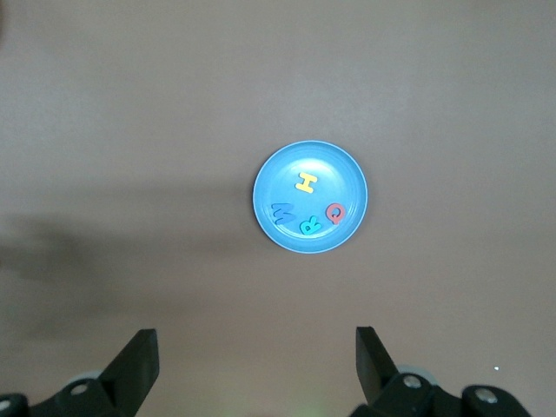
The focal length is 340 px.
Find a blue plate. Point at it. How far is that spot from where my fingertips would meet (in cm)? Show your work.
Where the fingertips would meet: at (257, 332), depth ≈ 16.4 cm
Blue plate: at (309, 191), depth ≈ 59.4 cm
Ahead = object depth - fingertip depth = 59.4 - 16.4 = 43.0 cm
Right of the fingertips ≈ 6.3 cm
Down from the fingertips ≈ -9.2 cm
Straight-line distance = sqrt(ahead^2 + right^2 + down^2) = sqrt(43.0^2 + 6.3^2 + (-9.2)^2) = 44.4 cm
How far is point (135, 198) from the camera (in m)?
0.595
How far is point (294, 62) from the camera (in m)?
0.558
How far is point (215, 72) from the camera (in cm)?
55.8
